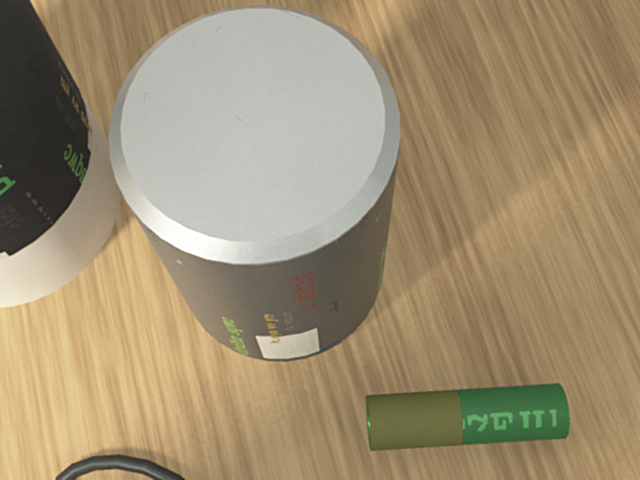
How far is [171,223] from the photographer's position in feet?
0.662

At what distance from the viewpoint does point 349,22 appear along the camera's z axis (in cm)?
35.1

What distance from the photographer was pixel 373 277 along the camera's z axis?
0.266 metres

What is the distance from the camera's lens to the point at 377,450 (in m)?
0.280

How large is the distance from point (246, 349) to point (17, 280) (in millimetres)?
83

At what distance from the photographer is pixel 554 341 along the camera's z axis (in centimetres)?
30.0

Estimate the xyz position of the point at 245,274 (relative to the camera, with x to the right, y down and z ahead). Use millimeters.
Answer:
(-18, 8, 208)

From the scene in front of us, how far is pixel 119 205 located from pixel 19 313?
0.177 ft

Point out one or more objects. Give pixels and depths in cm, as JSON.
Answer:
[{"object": "can", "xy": [262, 174], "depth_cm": 20.5}]

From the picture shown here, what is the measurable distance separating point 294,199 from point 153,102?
1.77 inches

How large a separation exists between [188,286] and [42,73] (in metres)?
0.074

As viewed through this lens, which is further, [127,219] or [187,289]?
[127,219]

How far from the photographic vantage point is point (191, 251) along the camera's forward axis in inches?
7.96

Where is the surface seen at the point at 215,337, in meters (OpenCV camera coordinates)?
(-0.036, 0.034, 0.293)

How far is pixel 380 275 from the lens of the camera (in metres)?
0.284

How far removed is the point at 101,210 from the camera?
306mm

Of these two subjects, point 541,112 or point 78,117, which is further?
point 541,112

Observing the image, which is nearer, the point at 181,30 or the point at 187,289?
the point at 181,30
